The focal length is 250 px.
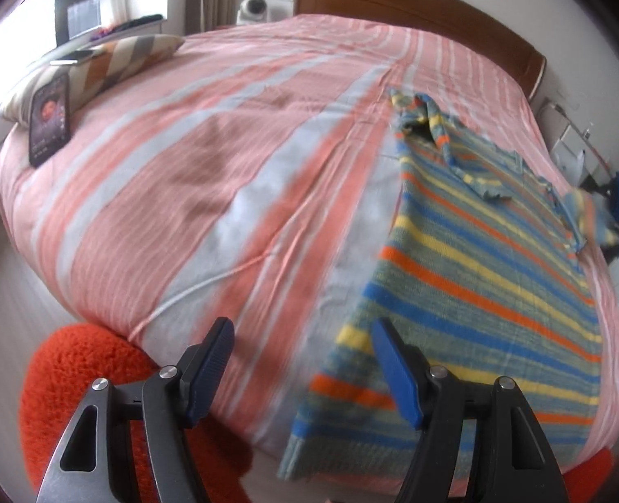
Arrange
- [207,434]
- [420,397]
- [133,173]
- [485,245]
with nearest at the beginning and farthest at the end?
[420,397] → [207,434] → [133,173] → [485,245]

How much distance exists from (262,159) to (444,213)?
0.158 metres

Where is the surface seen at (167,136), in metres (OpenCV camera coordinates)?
(-0.131, -0.107, 0.189)

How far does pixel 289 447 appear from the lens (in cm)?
10.3

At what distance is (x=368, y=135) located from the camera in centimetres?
24.4

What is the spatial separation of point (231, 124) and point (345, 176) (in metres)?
0.124

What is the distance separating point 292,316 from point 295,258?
3.4 cm

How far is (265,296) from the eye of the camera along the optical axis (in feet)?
0.440

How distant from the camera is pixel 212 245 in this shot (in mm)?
144

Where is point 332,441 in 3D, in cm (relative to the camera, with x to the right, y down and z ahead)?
(1.3, 10.0, 10.5)

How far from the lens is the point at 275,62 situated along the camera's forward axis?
1.186 ft

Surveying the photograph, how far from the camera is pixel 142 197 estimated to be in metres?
0.149

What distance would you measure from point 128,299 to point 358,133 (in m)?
0.252

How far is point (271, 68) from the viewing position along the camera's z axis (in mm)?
335

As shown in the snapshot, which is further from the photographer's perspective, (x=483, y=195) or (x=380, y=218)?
(x=483, y=195)

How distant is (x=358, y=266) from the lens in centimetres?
15.1

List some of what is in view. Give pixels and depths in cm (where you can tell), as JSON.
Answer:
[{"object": "knitted sweater", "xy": [487, 280], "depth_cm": 16.0}, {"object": "wooden headboard", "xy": [427, 18]}, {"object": "dark phone", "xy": [48, 115]}, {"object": "striped pillow", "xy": [111, 64]}]

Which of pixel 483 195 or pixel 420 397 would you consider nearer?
pixel 420 397
